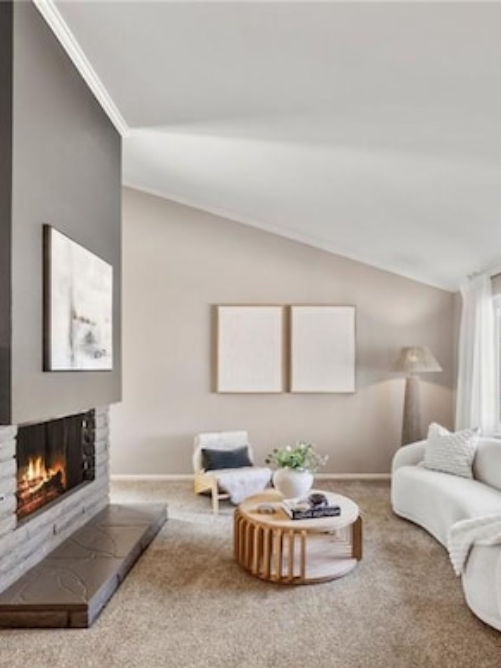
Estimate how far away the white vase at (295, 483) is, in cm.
348.0
